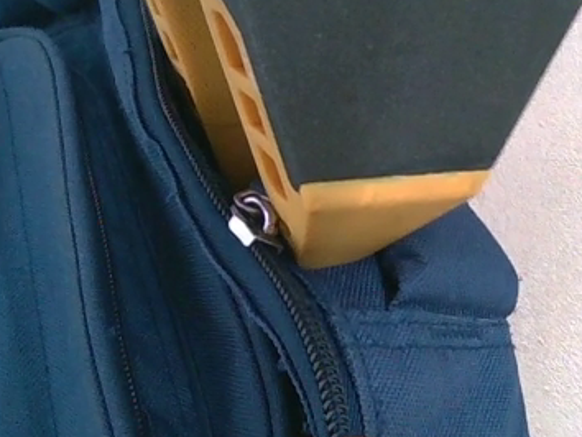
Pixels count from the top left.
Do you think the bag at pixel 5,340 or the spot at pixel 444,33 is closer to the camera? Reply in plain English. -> Of the spot at pixel 444,33 and the bag at pixel 5,340, the one nearer the lens is the spot at pixel 444,33.
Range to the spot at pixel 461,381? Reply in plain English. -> Relative to the camera, the spot at pixel 461,381 sits at a depth of 0.126 meters.
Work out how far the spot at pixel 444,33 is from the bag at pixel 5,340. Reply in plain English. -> The 3D distance between the spot at pixel 444,33 and the bag at pixel 5,340 comes to 0.134 meters.
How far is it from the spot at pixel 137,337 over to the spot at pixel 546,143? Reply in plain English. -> The real-world distance between the spot at pixel 137,337 and the spot at pixel 546,143 is approximately 0.146 meters.
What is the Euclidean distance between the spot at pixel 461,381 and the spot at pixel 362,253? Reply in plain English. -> distance from the spot at pixel 461,381 to the spot at pixel 362,253 is roughly 0.033 meters
